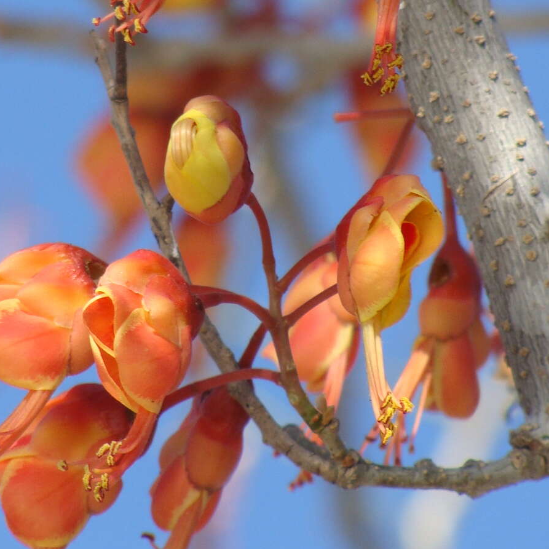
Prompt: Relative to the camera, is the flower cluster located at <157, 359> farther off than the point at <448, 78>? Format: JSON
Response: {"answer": false}

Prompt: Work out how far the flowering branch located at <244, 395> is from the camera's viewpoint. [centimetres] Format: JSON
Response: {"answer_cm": 31}

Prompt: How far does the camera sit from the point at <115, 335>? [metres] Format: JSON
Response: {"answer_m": 0.28}

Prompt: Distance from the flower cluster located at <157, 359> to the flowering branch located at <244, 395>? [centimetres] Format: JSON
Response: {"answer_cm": 3}

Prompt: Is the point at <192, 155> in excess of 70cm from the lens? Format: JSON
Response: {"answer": false}

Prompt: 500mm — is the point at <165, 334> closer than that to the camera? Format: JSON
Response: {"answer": true}

